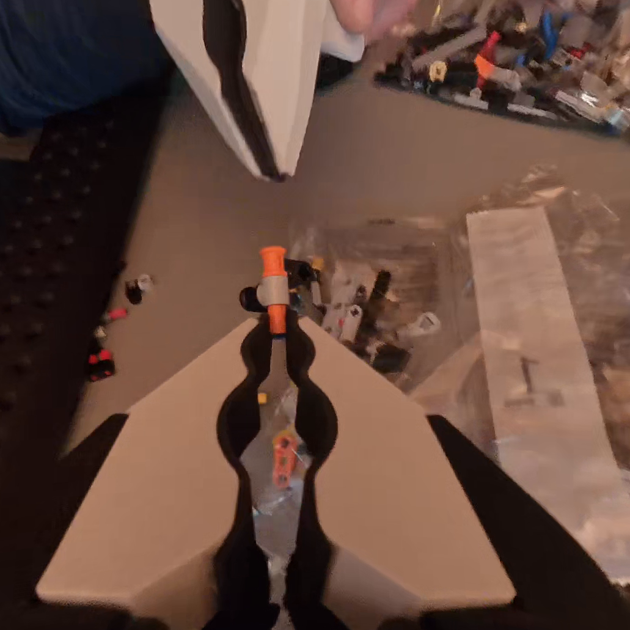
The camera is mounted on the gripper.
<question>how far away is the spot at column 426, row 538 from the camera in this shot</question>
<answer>2.7 inches.</answer>
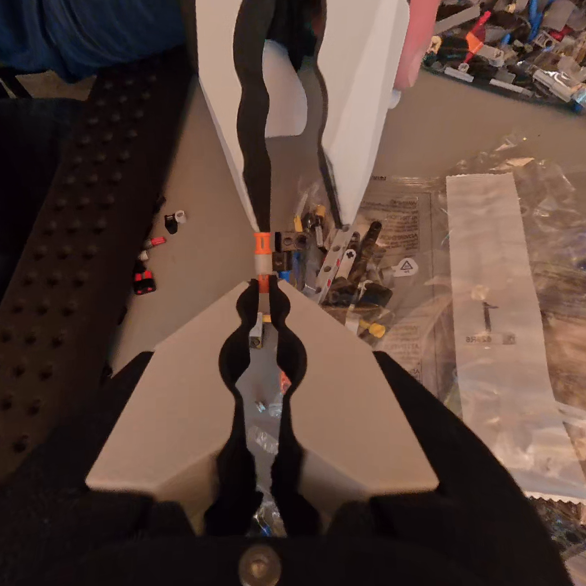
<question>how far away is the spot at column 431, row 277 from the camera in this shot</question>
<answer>9.4 inches.</answer>
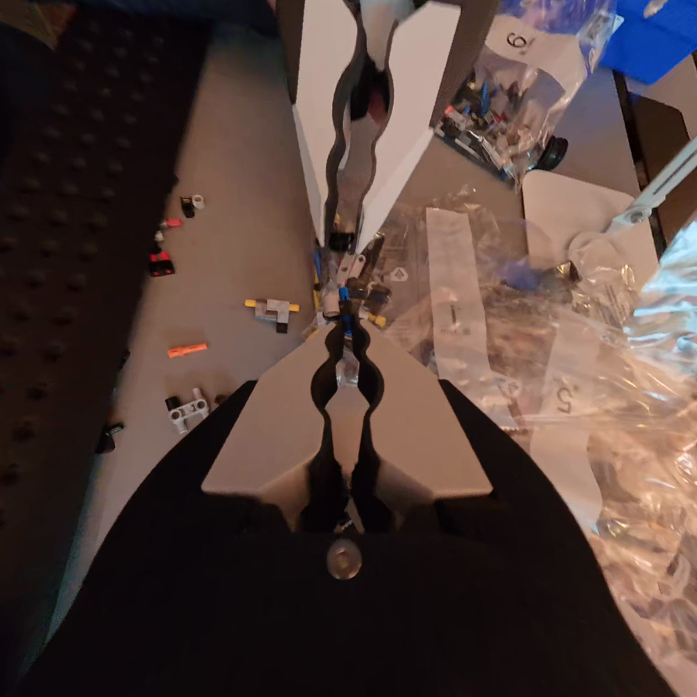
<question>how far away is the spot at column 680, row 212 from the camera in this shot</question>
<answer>14.8 inches.</answer>
